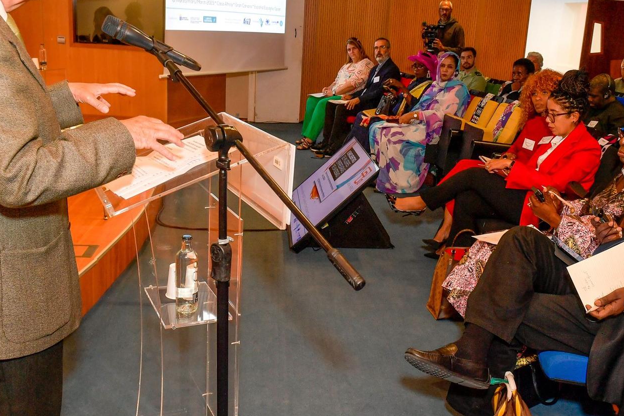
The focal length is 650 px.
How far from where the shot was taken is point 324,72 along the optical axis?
33.5 feet

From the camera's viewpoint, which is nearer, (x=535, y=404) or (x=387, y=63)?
(x=535, y=404)

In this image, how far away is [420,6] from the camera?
33.2ft

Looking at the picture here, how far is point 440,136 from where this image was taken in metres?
6.00

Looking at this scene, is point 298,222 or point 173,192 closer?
point 173,192

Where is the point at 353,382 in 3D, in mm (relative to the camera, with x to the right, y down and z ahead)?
(184, 767, 2859)

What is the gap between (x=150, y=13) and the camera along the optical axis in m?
7.98

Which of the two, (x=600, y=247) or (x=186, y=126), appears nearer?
(x=186, y=126)

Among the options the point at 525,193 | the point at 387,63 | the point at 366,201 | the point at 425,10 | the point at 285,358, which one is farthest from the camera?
the point at 425,10

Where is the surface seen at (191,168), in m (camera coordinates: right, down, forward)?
(-0.29, -0.10, 1.64)

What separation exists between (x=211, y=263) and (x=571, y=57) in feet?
39.1

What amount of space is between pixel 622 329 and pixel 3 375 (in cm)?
181

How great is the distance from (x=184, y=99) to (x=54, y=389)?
710 centimetres

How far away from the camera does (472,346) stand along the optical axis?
2335 mm

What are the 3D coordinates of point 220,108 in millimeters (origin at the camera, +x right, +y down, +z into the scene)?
(-1315, -1446, 9627)

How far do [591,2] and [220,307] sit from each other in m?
11.8

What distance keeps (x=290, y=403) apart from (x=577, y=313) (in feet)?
3.90

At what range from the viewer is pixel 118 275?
397 centimetres

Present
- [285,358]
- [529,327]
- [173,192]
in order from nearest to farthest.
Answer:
[173,192] → [529,327] → [285,358]

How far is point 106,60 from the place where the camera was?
7834 mm

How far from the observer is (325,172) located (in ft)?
15.0

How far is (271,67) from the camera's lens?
937cm

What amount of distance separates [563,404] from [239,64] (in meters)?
6.72
